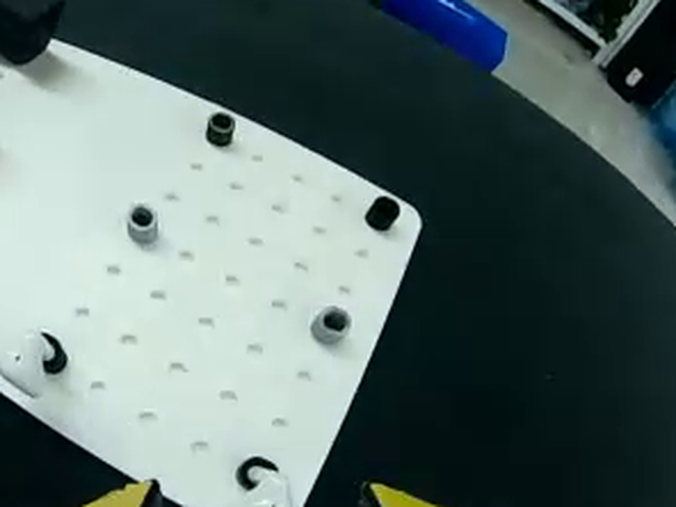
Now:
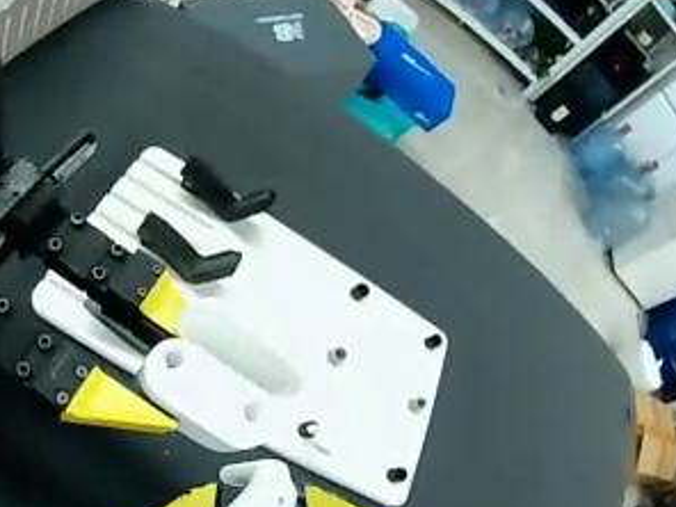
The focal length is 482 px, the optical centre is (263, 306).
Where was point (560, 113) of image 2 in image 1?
[634, 76]
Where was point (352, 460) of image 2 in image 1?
[155, 421]
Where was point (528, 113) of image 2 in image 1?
[602, 80]
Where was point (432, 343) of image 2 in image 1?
[382, 217]
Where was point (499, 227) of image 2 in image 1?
hidden
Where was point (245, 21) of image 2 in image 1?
out of view
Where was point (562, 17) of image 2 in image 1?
out of view
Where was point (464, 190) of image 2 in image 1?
hidden
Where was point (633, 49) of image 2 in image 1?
out of view
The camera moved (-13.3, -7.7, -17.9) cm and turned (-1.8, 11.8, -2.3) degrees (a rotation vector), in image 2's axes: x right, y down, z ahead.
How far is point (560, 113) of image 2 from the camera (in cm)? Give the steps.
In image 1: (634, 76)
Lens distortion: too large to triangulate
Estimated depth: about 241.5 cm
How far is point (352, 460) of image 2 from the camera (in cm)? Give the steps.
In image 1: (155, 421)
Lens distortion: too large to triangulate
Estimated depth: about 32.6 cm
